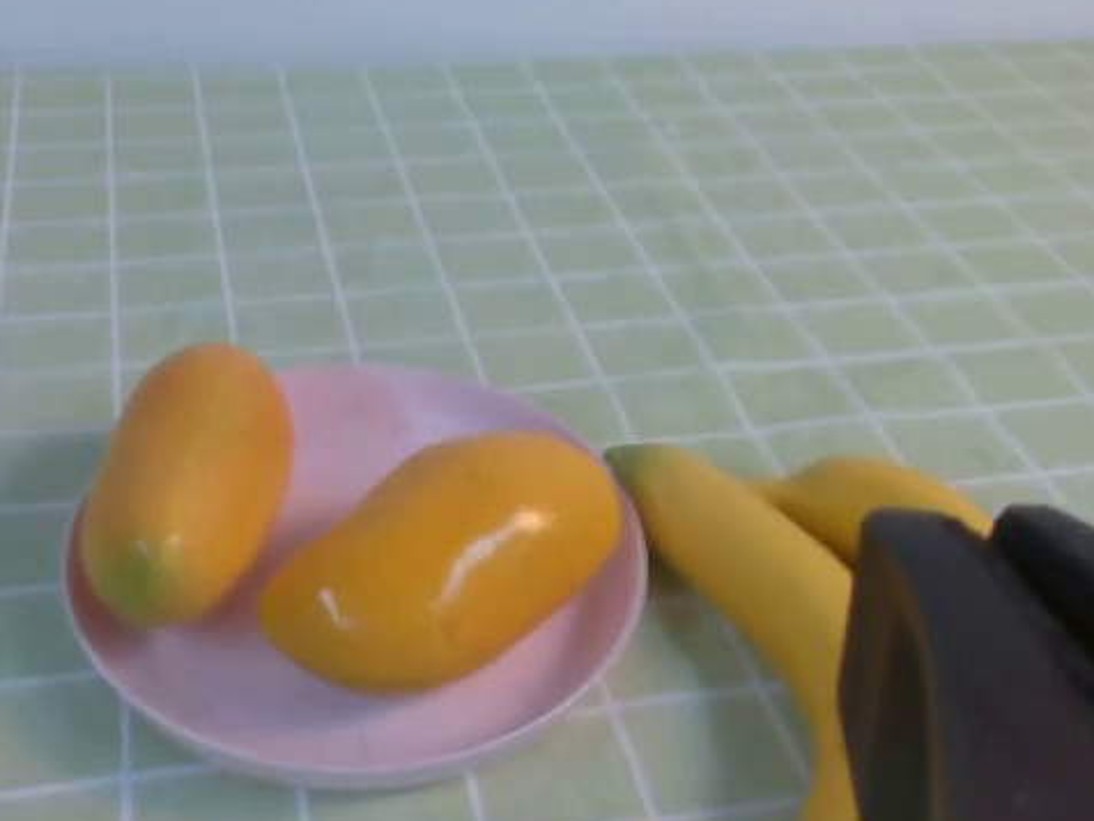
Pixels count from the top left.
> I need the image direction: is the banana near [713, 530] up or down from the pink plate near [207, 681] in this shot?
up
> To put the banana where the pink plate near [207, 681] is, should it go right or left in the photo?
left
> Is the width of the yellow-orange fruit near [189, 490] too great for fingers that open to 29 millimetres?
yep
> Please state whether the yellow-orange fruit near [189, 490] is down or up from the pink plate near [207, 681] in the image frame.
up
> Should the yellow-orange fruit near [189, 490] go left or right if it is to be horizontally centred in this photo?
right
